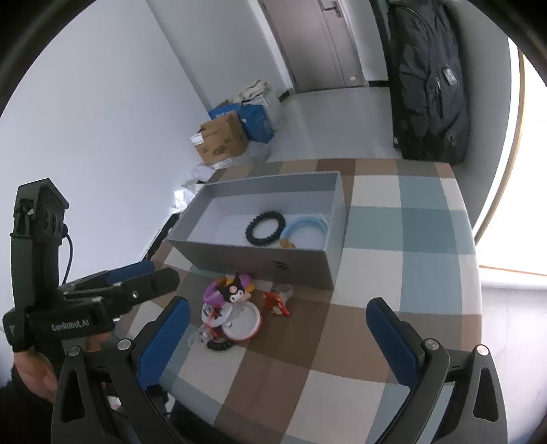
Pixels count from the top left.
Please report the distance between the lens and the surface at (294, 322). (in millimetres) 182
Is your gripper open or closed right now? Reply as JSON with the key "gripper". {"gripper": "open"}
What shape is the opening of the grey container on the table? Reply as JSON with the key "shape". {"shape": "rectangular"}
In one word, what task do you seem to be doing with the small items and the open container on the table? Tidying
